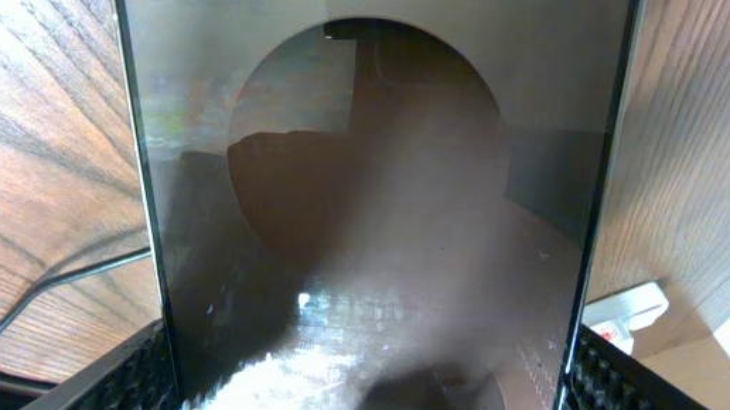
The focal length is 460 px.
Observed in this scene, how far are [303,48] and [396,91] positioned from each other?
0.016m

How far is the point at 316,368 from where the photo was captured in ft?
0.302

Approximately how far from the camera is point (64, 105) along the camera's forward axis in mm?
168

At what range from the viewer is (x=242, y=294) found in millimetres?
87

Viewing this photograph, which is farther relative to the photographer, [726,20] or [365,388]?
[726,20]

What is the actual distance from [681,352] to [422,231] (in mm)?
977

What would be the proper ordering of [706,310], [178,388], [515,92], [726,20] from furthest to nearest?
[706,310], [726,20], [178,388], [515,92]

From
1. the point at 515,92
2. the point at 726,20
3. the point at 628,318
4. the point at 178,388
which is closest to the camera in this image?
the point at 515,92

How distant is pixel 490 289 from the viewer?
0.082 metres

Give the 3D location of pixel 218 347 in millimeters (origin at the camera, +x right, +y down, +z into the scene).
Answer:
(-29, 28, 92)

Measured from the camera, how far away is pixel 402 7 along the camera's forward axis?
6.5 centimetres

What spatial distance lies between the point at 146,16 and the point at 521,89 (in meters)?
0.059

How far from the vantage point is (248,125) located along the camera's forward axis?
0.075 metres

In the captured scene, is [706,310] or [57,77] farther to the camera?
[706,310]

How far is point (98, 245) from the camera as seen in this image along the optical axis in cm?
23.4

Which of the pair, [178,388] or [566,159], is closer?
[566,159]

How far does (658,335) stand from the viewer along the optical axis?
733mm

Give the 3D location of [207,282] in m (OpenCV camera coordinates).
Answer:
(-0.029, 0.014, 0.087)

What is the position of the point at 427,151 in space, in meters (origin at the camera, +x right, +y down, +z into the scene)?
(0.010, -0.009, 0.074)

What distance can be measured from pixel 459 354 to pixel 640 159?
262 millimetres

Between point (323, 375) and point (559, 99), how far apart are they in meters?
0.067

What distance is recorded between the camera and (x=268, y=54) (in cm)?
7.0

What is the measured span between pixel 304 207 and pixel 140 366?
1.49 inches
